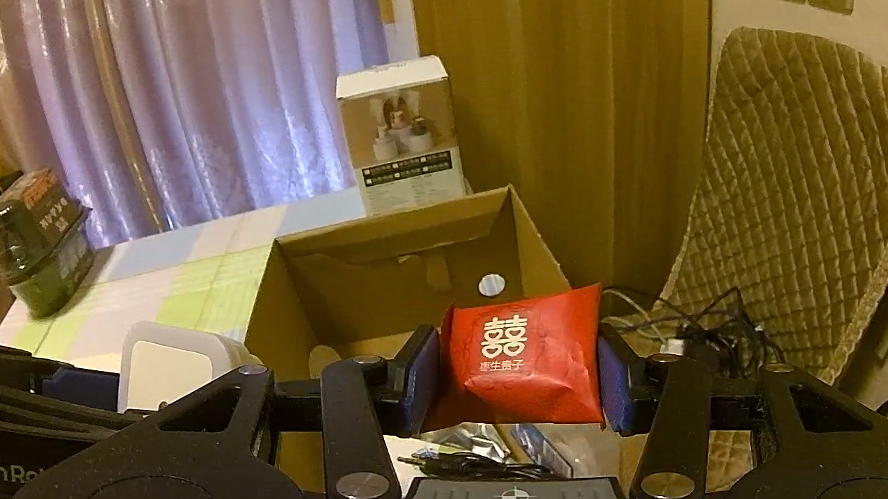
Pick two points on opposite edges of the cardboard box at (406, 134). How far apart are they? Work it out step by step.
Physical span ≈ 12.7 cm
Edges: (348, 147), (453, 124)
Apparent span = sqrt((453 - 348)^2 + (147 - 124)^2) = 107 px
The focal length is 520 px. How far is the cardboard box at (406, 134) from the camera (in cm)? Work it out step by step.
Depth = focal length * physical span / apparent span = 520 * 12.7 / 107 = 61.7 cm
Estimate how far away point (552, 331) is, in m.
0.132
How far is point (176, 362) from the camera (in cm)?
15.2
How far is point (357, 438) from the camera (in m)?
0.069
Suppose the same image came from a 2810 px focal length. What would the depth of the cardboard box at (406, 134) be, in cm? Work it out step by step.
Depth = focal length * physical span / apparent span = 2810 * 12.7 / 107 = 333.5 cm
